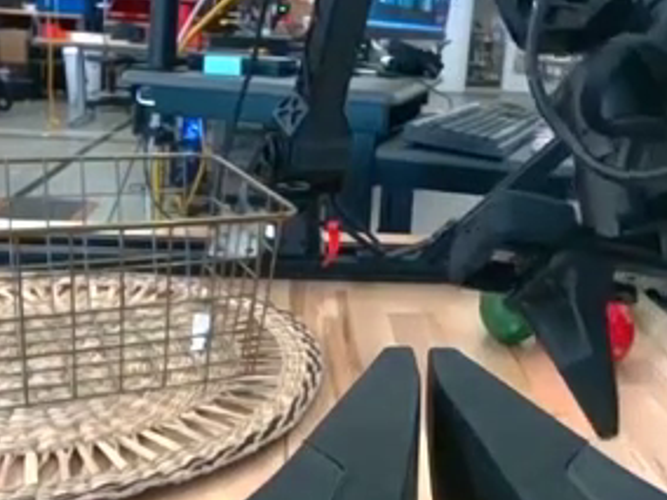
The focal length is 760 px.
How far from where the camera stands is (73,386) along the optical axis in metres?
0.389

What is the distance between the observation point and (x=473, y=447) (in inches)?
3.05

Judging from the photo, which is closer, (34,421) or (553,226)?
(553,226)

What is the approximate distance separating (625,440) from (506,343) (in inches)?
4.15

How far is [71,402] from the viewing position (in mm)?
386

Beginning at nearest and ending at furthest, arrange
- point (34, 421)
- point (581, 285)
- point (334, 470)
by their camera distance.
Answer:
point (334, 470) < point (581, 285) < point (34, 421)

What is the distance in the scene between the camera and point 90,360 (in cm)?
41.9

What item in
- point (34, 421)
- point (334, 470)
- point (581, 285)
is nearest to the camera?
point (334, 470)

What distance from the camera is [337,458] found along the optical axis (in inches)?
2.79

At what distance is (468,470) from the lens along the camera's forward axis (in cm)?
7.9

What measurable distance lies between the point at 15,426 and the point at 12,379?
0.119 ft

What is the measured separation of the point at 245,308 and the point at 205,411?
109mm

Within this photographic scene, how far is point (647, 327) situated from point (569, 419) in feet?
0.463

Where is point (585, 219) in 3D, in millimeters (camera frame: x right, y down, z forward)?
(105, -13, 312)

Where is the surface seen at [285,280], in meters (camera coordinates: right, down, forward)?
(-0.034, 0.022, 0.551)

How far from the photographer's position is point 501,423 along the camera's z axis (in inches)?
3.10

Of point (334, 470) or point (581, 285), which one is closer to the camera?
point (334, 470)

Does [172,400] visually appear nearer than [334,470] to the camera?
No

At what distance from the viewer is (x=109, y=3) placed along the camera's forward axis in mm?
3872

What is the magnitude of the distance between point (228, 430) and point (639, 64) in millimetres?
255

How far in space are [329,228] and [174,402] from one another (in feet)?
0.903

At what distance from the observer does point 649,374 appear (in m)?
0.451

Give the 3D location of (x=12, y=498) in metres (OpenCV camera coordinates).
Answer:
(-0.135, 0.105, 0.322)
